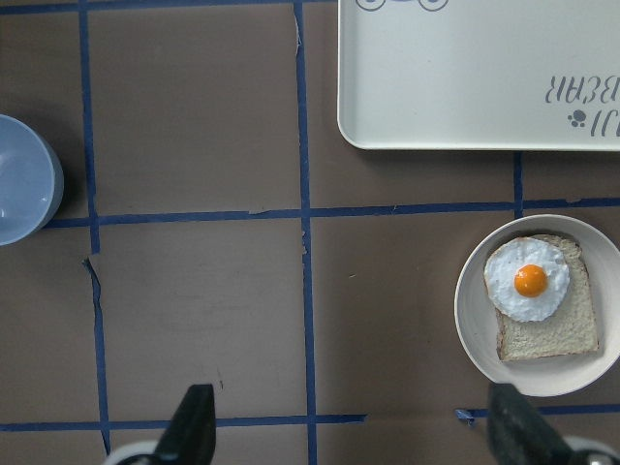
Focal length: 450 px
Teleop check — nudging the hand 500 mm forward, would it still be short of the plate at (558,375)?
(1) Yes (2) No
Answer: (2) No
Is the separation between the fried egg and the tool tip below 190 mm?
(1) Yes (2) No
Answer: (2) No
What distance is the bread from the camera at?
(1) 226 mm (2) 495 mm
Answer: (2) 495 mm
